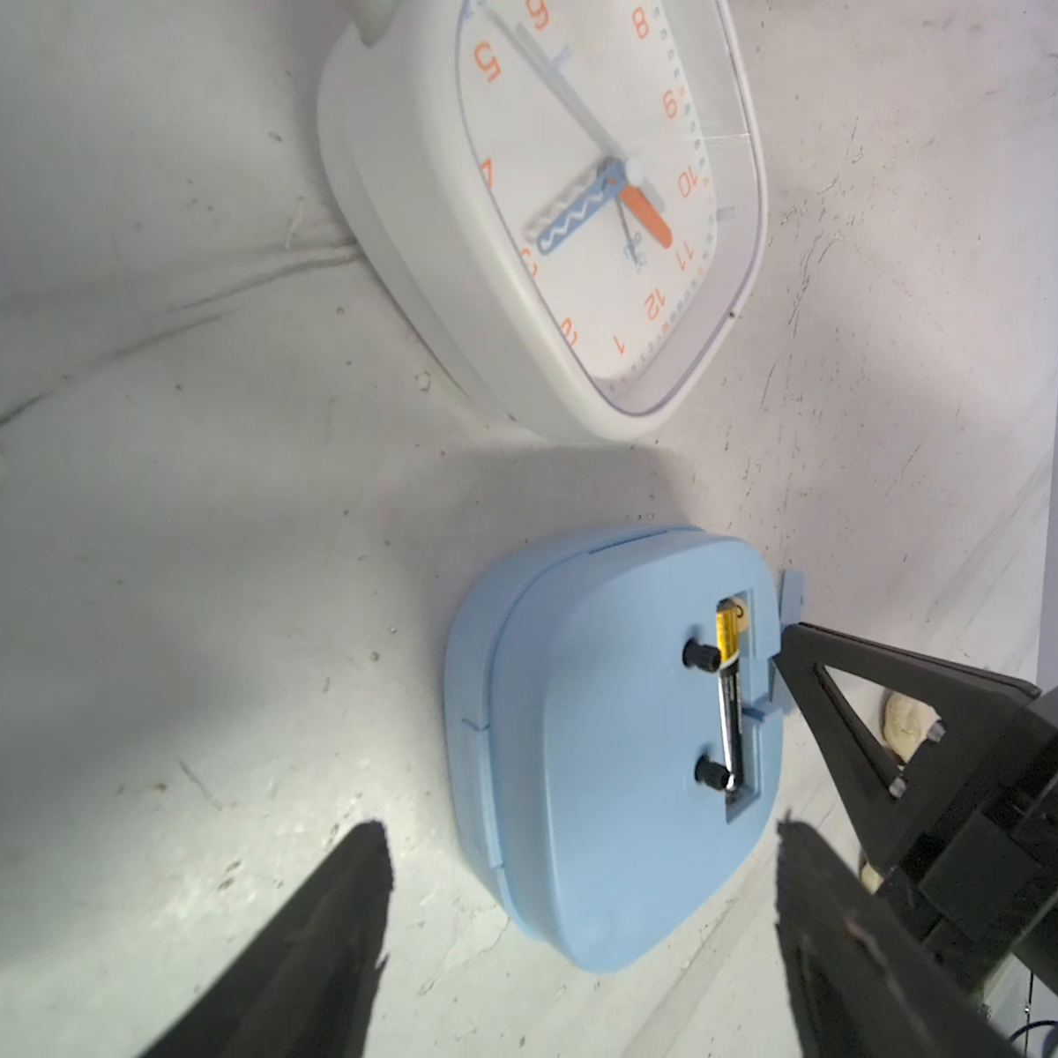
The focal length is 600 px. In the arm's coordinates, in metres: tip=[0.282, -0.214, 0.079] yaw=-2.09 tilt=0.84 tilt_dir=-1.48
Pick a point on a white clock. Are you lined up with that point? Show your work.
White clock: pixel (541, 152)
Spot straight below the gripper: (448, 766)
Error right in the picture: about 0.008 m
Error up in the picture: about 0.115 m
Picture right, in the arm's axes = (cos(yaw), sin(yaw)) = (cos(-2.09), sin(-2.09)) = (-0.496, -0.868)
Picture up, in the arm's axes = (-sin(yaw), cos(yaw)) = (0.868, -0.496)
Move = error right * picture right + error up * picture up = 0.008 * (-0.496, -0.868) + 0.115 * (0.868, -0.496) = (0.096, -0.064) m
New position = tip + move = (0.282, -0.214) + (0.096, -0.064) = (0.378, -0.278) m
Distance to move = sqrt(0.096^2 + (-0.064)^2) = 0.115 m
Lined up (within 0.02 m)? 0.115 >= 0.02, so no
